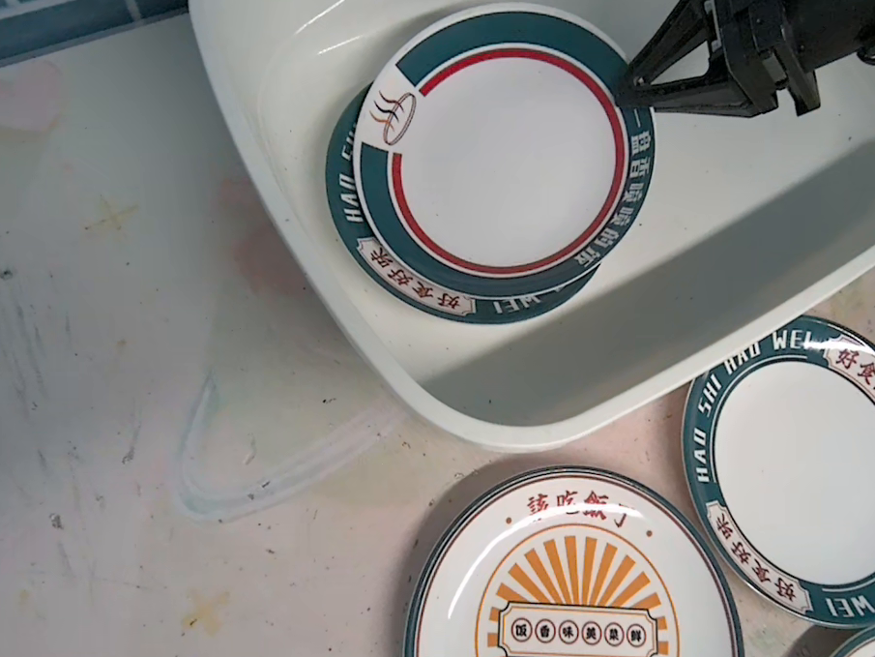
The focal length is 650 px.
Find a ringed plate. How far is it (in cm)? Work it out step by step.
Pixel: (503, 153)
Edge pixels: (461, 292), (548, 8)
Size in the image = sqrt((548 - 461)**2 + (292 - 8)**2) = 297 px
Real size ~ 17.8 cm
Depth = focal length * real size / size in the image = 650 * 17.8 / 297 = 39.0 cm
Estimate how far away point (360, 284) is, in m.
0.377
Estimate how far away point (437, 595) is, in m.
0.337
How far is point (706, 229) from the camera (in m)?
0.444
